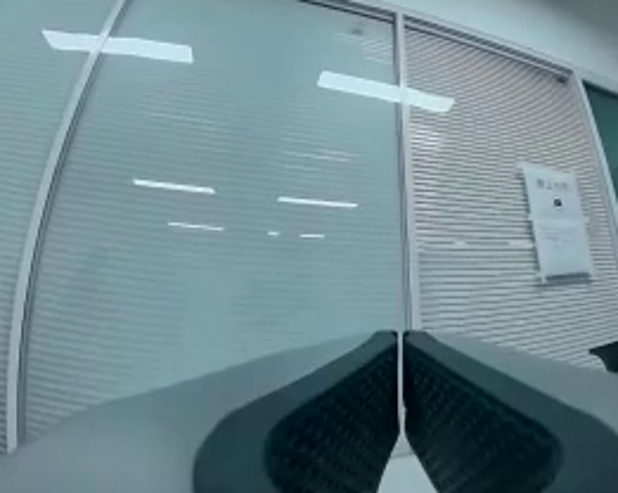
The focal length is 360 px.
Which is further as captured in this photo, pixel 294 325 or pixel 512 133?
pixel 512 133

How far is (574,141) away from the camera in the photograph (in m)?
1.297

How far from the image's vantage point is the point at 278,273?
100.2cm

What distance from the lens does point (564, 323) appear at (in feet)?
3.654

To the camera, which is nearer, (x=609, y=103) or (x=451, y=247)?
(x=451, y=247)

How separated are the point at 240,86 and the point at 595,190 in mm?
1547

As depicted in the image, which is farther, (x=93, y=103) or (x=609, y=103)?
(x=609, y=103)

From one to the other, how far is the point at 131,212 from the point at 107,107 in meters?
0.335

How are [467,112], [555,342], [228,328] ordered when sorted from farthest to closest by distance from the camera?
1. [467,112]
2. [555,342]
3. [228,328]

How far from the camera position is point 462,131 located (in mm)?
1188

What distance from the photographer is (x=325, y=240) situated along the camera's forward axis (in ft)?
3.405

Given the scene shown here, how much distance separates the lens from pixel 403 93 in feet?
3.842

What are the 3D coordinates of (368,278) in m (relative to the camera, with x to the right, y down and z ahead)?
(0.167, 0.095, 1.036)

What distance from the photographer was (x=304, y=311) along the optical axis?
3.264ft

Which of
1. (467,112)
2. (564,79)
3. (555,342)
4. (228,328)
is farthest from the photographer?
(564,79)

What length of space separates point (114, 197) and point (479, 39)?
1.529 meters

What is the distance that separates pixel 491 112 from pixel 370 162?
608 mm

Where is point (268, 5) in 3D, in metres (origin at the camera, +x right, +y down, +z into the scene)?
(-0.189, -0.868, 1.152)

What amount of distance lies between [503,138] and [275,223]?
3.080ft

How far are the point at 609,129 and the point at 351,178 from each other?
1.549 m

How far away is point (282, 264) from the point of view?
1009mm

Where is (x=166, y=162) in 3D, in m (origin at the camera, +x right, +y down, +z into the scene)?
(-0.409, -0.224, 1.006)

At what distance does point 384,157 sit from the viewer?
1.115m
